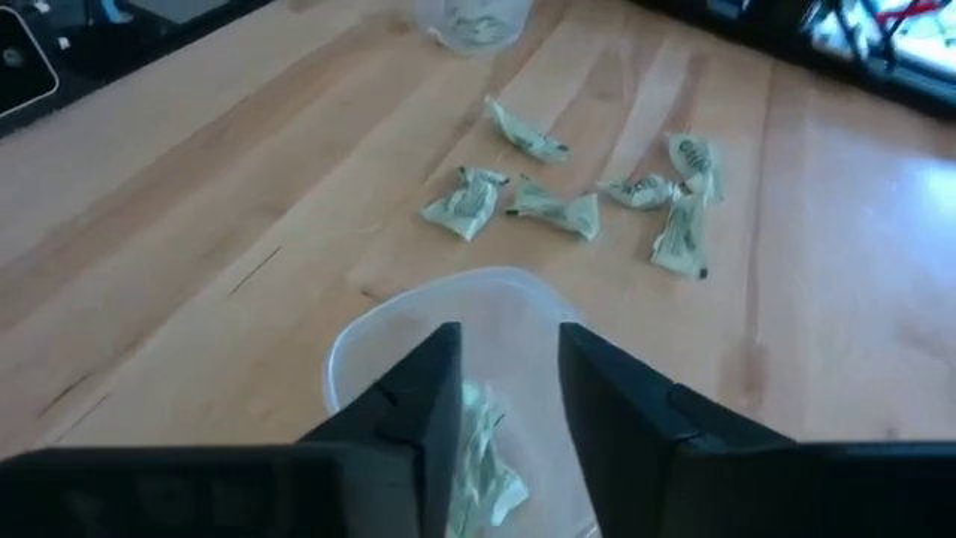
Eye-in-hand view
Question: Looking through the wrist camera, do I go up or down to face the wrapper at (481, 455) head-on? Answer in JSON.
Answer: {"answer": "down"}

Question: How far must the arm move sideways so the gripper is aligned with the wrapper at (481, 455) in m? Answer in JSON. Use signs: + is right.
Answer: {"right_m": -0.008}

Question: how far till the fingertips are even with the wrapper at (481, 455)
Report lengths in m. Answer in JSON.
Answer: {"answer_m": 0.038}

